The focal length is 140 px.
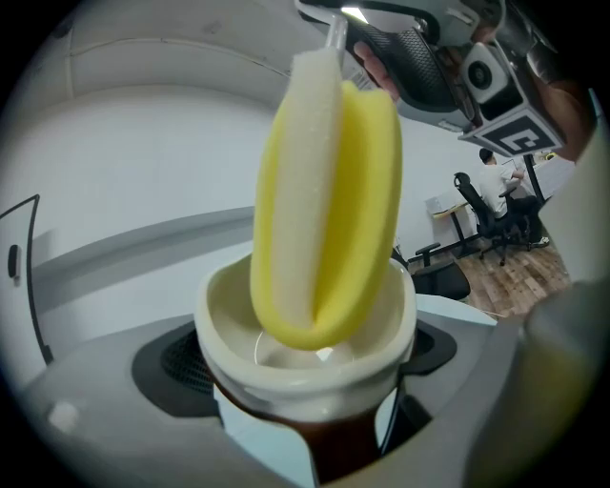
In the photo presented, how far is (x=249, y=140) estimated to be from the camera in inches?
42.82

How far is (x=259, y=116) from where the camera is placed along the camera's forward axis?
1.34m

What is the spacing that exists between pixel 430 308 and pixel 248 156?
1.42 m

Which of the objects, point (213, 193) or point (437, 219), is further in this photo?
point (437, 219)

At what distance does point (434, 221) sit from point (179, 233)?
346.5 cm

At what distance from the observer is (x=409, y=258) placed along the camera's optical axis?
2.63 m

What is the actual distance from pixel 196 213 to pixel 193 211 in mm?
24

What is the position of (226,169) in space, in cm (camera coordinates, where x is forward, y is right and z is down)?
(84.2, -54.2, -48.9)

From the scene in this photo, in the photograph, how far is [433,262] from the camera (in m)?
2.27

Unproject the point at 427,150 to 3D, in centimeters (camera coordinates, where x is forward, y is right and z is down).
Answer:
(189.4, 219.4, -166.3)

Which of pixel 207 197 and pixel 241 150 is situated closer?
pixel 207 197

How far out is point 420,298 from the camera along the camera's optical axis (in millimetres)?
462

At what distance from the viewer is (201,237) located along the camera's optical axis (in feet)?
2.46

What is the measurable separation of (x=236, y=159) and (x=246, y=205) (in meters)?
0.42

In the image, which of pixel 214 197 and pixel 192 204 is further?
pixel 214 197

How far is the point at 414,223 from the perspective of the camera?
242.7cm

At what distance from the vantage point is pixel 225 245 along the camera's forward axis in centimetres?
83.2
